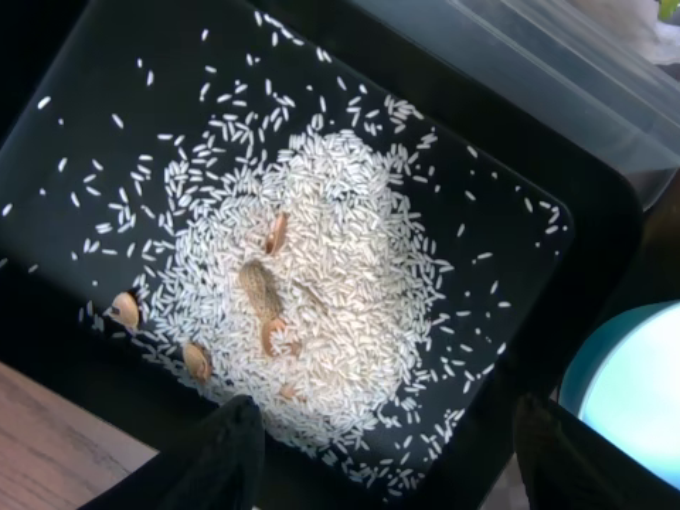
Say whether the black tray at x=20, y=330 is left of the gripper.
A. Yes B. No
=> A
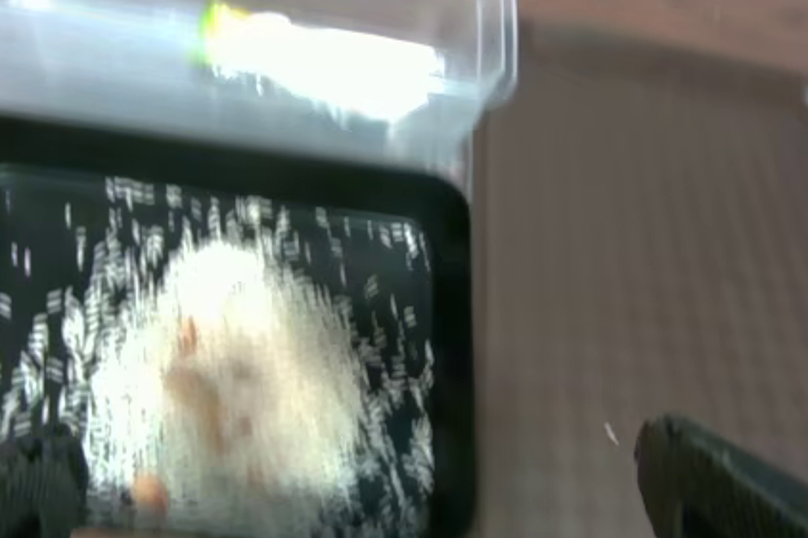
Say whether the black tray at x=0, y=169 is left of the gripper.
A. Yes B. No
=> A
